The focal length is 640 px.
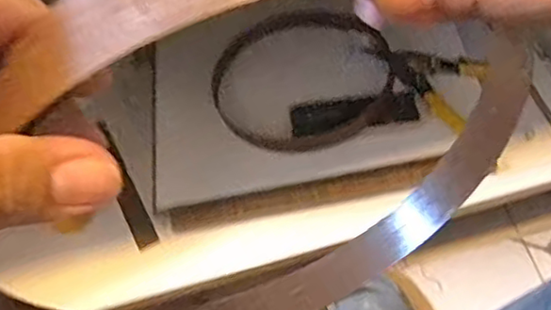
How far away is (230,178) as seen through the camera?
909mm

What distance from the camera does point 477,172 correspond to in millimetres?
342

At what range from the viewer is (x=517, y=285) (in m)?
0.893

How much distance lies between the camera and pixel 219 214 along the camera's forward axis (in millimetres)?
903

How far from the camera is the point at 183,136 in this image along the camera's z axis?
3.014ft

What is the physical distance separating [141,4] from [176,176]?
74.2 cm

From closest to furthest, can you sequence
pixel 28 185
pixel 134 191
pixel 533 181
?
pixel 28 185 → pixel 533 181 → pixel 134 191

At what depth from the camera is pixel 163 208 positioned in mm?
897

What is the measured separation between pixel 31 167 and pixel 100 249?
2.390 feet

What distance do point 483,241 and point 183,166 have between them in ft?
1.493

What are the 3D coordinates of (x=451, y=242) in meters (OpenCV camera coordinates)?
(0.266, 0.133, 0.947)

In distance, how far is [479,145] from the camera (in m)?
0.342

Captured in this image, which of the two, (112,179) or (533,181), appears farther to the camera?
(533,181)

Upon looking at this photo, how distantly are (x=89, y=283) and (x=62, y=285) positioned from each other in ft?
0.102

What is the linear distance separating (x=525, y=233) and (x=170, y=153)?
1.756ft

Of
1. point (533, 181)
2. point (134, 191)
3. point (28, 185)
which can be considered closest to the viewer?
point (28, 185)

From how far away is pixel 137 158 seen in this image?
0.939m

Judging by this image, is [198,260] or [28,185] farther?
[198,260]

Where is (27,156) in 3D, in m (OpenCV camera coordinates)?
(-0.061, 0.001, 0.173)

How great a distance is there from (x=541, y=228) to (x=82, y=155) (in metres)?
0.887

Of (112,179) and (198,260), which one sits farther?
(198,260)

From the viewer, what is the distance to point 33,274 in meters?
0.845

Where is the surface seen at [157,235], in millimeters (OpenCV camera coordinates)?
(-153, 107, 887)
